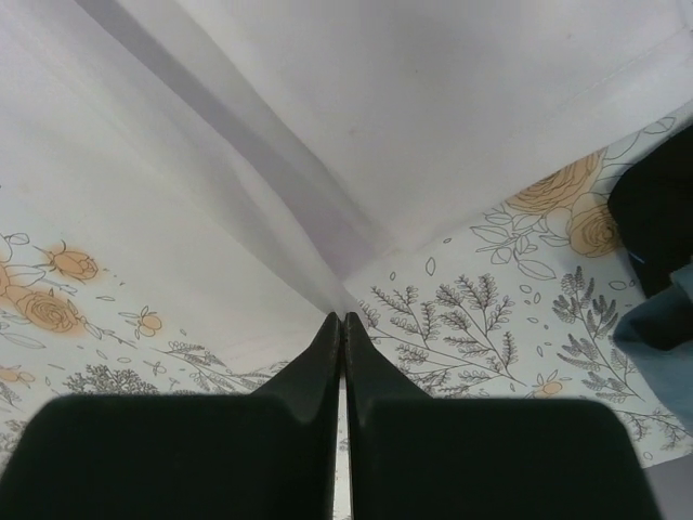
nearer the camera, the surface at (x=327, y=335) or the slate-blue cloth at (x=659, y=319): the surface at (x=327, y=335)
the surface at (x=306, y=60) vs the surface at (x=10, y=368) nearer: the surface at (x=306, y=60)
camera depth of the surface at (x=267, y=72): 14 centimetres
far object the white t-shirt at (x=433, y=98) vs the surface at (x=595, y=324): the surface at (x=595, y=324)
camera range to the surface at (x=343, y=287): 20 centimetres
